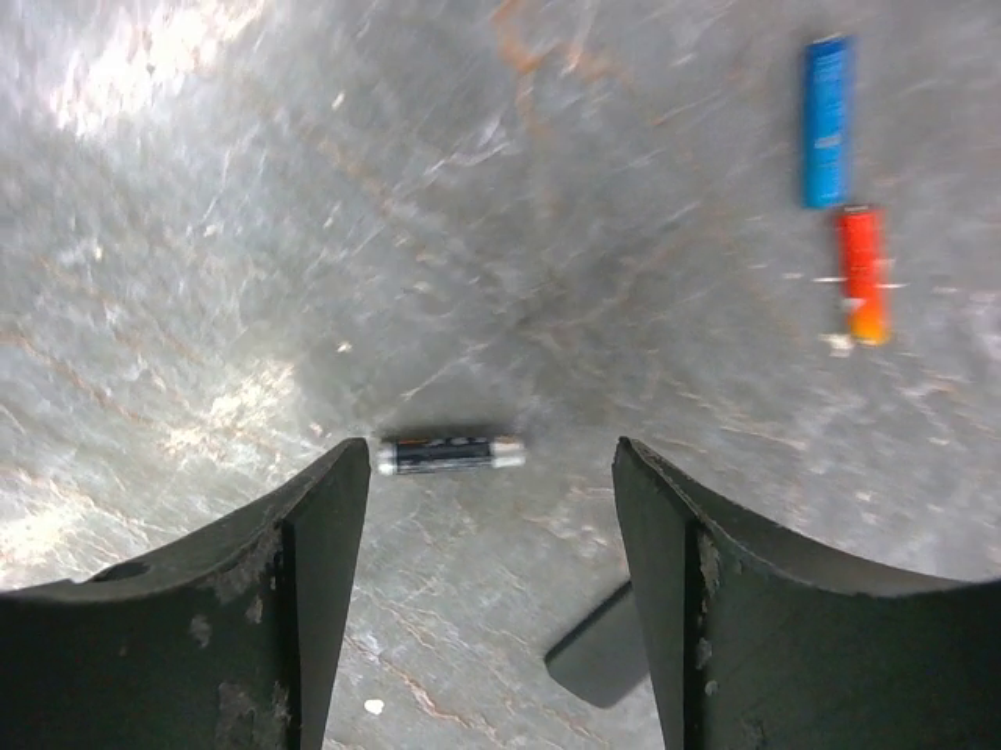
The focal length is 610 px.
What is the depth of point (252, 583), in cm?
7.8
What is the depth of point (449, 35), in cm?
14.6
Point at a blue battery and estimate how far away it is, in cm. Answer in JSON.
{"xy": [829, 69], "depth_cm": 15.5}
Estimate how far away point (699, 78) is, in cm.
15.9
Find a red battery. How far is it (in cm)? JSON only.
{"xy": [861, 222], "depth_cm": 17.3}
